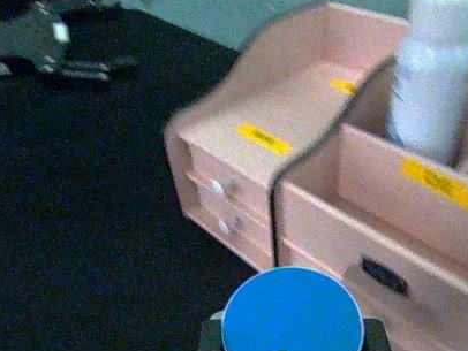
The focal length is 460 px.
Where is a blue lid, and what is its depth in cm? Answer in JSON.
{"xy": [293, 325], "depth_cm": 14.9}
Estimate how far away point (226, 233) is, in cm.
34.7
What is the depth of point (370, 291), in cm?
26.2
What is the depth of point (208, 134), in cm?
33.8
